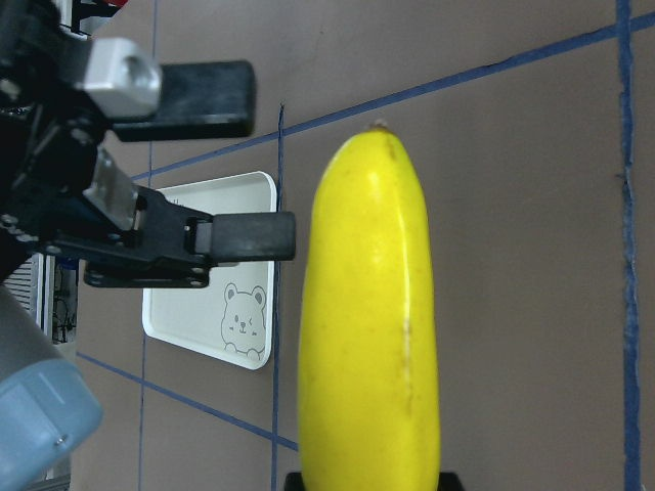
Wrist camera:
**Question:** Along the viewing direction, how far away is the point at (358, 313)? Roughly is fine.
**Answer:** approx. 13 cm

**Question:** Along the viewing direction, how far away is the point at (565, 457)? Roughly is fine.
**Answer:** approx. 36 cm

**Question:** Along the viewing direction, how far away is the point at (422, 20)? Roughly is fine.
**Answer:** approx. 48 cm

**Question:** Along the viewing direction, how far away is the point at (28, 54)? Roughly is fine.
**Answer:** approx. 17 cm

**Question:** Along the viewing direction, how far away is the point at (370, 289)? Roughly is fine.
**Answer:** approx. 13 cm

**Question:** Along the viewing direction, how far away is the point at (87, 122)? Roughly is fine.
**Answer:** approx. 19 cm

